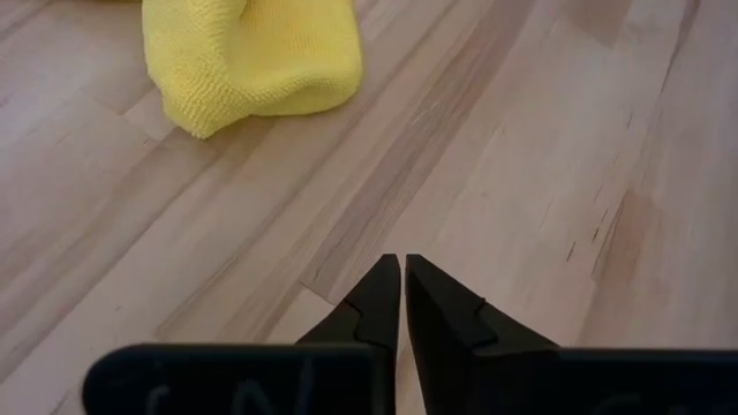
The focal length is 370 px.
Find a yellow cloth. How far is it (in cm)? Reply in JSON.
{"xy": [249, 57], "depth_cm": 16.6}
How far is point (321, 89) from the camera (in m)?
0.184
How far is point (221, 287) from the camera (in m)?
0.164
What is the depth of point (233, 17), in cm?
15.6
